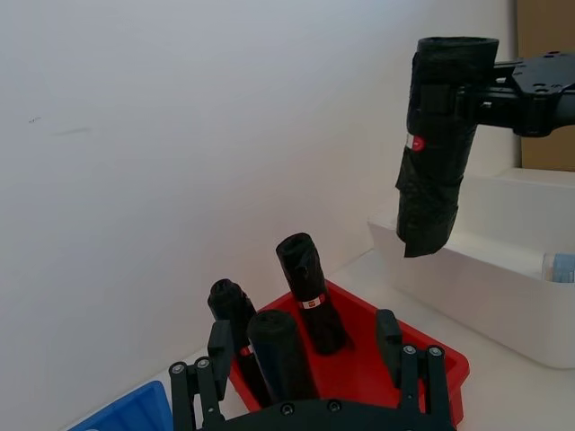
Report the point-to-point distance between the spot at pixel (355,327) and the spot at pixel (547,140).
Options: 0.627 m | 0.299 m
0.627 m
Which is the closer of the two, the spot at pixel (188,317) or the spot at pixel (355,327)?
Options: the spot at pixel (355,327) | the spot at pixel (188,317)
the spot at pixel (355,327)
Okay, how far behind the spot at pixel (233,302) does the spot at pixel (44,273) sit?
Options: 0.040 m | 0.066 m
0.066 m
What depth does the camera see the spot at pixel (475,350) at?
Options: 0.169 m | 0.398 m | 0.260 m | 0.111 m
0.398 m
Tell me how far into the scene the spot at pixel (547,140) sits, measured from the camera.
Options: 0.742 m | 0.393 m | 0.208 m | 0.110 m
0.742 m
Give the 3D distance separating the spot at pixel (188,317) and the spot at pixel (233,302).
Options: 0.198 m | 0.329 m | 0.547 m
0.198 m
Range to the spot at pixel (66,49)?
Options: 0.398 m | 0.100 m | 0.199 m
0.398 m
How far would I have to move to get from the spot at pixel (44,273) to the spot at pixel (66,49) in a straight line?
Options: 0.263 m | 0.108 m | 0.410 m | 0.168 m
0.263 m
